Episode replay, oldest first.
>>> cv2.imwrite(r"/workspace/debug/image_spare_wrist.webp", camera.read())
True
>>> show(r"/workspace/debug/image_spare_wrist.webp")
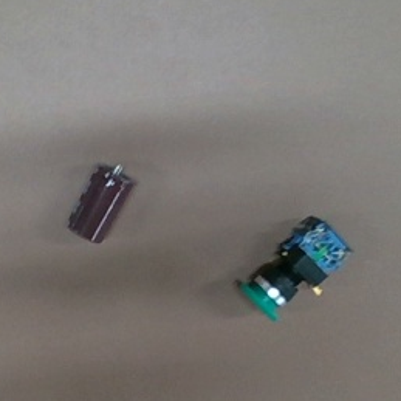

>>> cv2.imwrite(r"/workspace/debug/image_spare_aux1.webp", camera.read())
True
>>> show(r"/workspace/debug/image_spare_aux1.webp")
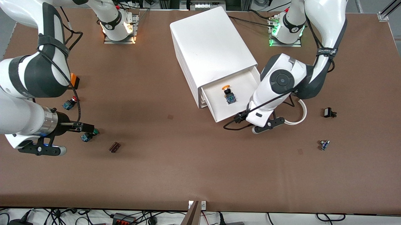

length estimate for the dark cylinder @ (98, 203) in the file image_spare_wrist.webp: 5.6cm
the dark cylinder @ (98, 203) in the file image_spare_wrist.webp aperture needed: 3.1cm
